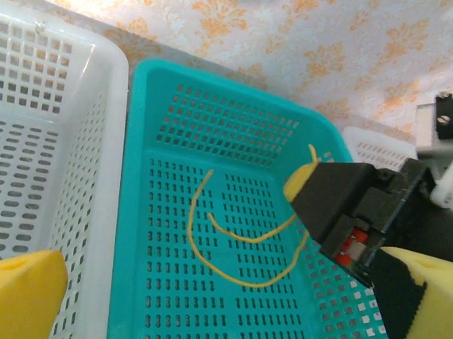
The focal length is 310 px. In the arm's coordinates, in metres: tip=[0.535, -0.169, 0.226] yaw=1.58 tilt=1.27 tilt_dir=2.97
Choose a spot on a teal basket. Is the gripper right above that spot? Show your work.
Teal basket: pixel (196, 121)
Going straight down, the gripper lands at: (123, 338)
Error right in the image ≈ 0.049 m
Error up in the image ≈ 0.237 m
Image right, in the arm's axes = (cos(yaw), sin(yaw)) = (cos(1.58), sin(1.58)) = (-0.009, 1.000)
Image up, in the arm's axes = (-sin(yaw), cos(yaw)) = (-1.000, -0.009)
Move = error right * image right + error up * image up = 0.049 * (-0.009, 1.000) + 0.237 * (-1.000, -0.009) = (-0.237, 0.047) m
New position = tip + move = (0.535, -0.169) + (-0.237, 0.047) = (0.298, -0.122) m
Distance to move = sqrt((-0.237)^2 + 0.047^2) = 0.242 m
Lined up (within 0.02 m)? 0.242 >= 0.02, so no
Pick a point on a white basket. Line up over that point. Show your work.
White basket: pixel (44, 80)
Going straight down, the gripper lands at: (123, 338)
Error right in the image ≈ -0.111 m
Error up in the image ≈ 0.219 m
Image right, in the arm's axes = (cos(yaw), sin(yaw)) = (cos(1.58), sin(1.58)) = (-0.009, 1.000)
Image up, in the arm's axes = (-sin(yaw), cos(yaw)) = (-1.000, -0.009)
Move = error right * image right + error up * image up = -0.111 * (-0.009, 1.000) + 0.219 * (-1.000, -0.009) = (-0.218, -0.113) m
New position = tip + move = (0.535, -0.169) + (-0.218, -0.113) = (0.317, -0.282) m
Distance to move = sqrt((-0.218)^2 + (-0.113)^2) = 0.246 m
Already lined up (within 0.02 m)? 0.246 >= 0.02, so no
